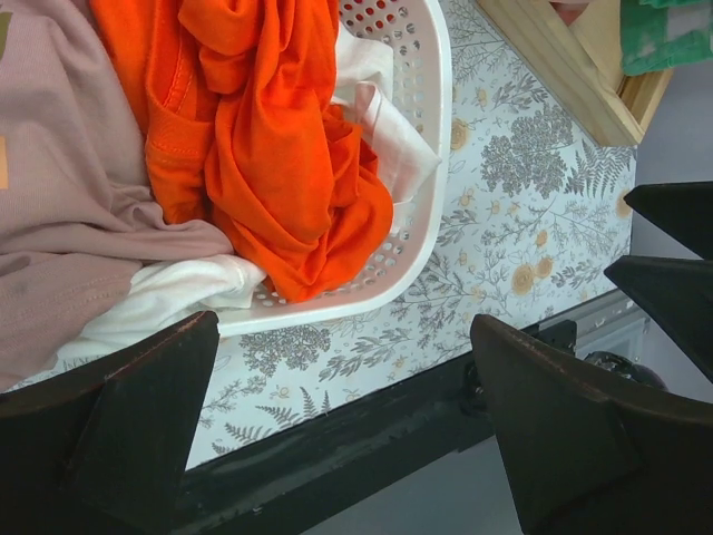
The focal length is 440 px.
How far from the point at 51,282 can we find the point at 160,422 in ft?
0.372

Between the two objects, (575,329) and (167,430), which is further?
(575,329)

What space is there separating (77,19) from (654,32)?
1.388 ft

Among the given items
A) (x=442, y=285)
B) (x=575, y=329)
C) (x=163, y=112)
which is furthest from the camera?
(x=575, y=329)

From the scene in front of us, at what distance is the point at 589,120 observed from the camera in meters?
0.504

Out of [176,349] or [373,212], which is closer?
[176,349]

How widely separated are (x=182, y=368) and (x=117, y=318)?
112mm

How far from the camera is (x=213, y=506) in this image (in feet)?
1.253

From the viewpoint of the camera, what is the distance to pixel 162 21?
0.203 m

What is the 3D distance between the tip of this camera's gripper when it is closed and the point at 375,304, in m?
0.168

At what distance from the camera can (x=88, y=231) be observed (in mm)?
194

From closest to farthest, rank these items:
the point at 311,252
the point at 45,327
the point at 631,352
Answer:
the point at 45,327 → the point at 311,252 → the point at 631,352

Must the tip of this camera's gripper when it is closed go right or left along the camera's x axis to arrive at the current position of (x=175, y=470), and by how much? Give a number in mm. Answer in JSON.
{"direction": "left", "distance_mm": 45}

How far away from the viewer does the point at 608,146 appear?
0.542 metres

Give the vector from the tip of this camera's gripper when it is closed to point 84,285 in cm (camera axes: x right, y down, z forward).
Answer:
(-11.2, -1.2, 3.7)

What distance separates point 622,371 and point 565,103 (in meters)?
0.300

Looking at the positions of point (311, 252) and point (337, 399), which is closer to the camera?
point (311, 252)

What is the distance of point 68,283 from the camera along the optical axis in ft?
0.604

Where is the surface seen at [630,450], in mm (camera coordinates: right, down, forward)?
(44, 28, 67)

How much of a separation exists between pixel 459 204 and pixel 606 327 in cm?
36.6

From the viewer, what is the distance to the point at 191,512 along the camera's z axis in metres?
0.373

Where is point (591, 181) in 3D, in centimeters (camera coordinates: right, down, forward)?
(31.2, -11.6, 55.6)

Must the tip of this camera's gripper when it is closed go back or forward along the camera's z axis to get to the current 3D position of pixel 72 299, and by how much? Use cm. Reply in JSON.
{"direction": "forward", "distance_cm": 3.3}

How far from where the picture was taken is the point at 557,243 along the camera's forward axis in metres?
0.548

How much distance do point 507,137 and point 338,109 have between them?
0.235m

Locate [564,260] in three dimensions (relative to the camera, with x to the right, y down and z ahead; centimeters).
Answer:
(28.1, -1.5, 56.3)

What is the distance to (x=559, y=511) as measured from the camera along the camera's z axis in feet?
0.295
